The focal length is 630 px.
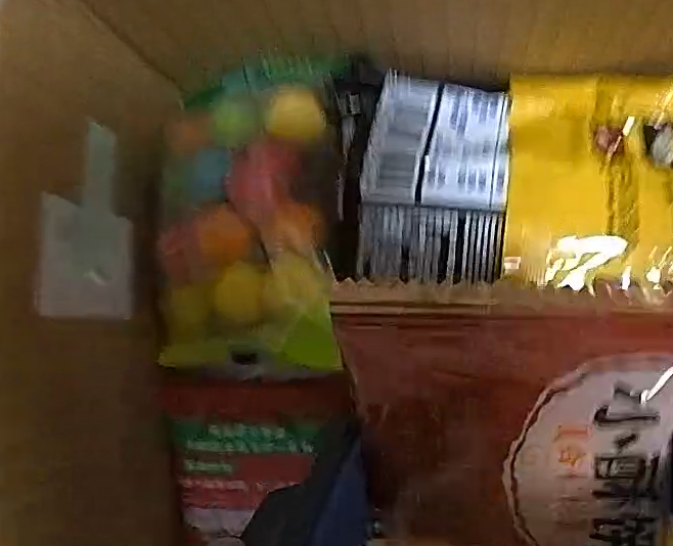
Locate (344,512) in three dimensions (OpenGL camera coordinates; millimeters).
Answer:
(0, -39, -99)

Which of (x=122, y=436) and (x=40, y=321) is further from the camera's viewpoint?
(x=122, y=436)

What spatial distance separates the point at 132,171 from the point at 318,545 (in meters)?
0.133

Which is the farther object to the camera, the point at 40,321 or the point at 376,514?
the point at 40,321

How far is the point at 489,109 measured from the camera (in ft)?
0.574

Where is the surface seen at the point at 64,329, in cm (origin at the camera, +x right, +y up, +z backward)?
(-7.3, -1.5, -15.5)

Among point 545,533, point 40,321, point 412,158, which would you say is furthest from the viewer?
point 412,158

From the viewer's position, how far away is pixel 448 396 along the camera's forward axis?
0.102 meters

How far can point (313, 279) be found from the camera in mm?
168

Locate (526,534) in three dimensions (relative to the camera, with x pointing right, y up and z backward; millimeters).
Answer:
(31, -47, -101)

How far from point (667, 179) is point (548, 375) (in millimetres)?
96

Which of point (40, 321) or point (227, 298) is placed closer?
point (40, 321)

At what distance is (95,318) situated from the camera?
0.169 metres

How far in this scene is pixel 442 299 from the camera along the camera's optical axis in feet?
0.330

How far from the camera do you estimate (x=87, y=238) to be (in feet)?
0.541

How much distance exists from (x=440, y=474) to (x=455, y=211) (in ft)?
0.265

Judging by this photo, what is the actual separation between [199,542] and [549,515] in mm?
139

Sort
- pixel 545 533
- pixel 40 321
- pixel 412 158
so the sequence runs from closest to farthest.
pixel 545 533, pixel 40 321, pixel 412 158

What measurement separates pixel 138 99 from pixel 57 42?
0.142 ft

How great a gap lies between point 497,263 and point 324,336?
0.160 feet

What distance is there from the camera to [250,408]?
0.200 metres

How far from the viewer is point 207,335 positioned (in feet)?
0.612

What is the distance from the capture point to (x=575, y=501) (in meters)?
0.097
